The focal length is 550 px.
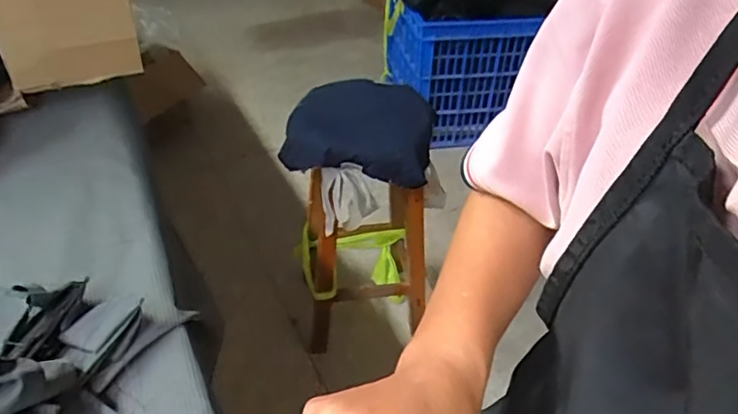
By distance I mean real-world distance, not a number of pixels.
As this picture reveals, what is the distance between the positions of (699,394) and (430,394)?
0.352 feet

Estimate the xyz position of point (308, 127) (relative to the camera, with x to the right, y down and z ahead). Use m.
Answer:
(-0.118, -0.157, 1.086)

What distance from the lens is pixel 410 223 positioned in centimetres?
117.6

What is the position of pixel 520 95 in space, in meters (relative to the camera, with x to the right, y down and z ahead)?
(0.091, -0.067, 0.331)

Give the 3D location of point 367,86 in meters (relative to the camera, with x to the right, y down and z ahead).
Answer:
(-0.003, -0.257, 1.179)

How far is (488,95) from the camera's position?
2.02m

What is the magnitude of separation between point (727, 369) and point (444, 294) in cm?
18.1

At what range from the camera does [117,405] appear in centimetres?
40.1

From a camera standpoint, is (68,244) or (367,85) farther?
(367,85)

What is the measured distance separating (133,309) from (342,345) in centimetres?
110.8

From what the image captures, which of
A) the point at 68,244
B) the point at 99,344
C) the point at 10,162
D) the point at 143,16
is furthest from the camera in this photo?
the point at 143,16

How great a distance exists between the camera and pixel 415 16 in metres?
1.79

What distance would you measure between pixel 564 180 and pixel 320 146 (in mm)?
774

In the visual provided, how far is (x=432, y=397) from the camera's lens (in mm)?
242

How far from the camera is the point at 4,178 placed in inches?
25.13

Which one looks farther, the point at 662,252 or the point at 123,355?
the point at 123,355

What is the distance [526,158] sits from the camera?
0.34 meters

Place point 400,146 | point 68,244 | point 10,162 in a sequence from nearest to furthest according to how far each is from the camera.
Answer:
point 68,244
point 10,162
point 400,146

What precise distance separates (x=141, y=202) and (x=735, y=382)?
0.55 metres

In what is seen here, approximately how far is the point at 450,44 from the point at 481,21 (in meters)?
0.12

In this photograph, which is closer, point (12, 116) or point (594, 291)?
point (594, 291)

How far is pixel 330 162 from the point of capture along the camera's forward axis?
3.395ft

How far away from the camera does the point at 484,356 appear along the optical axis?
0.918 ft
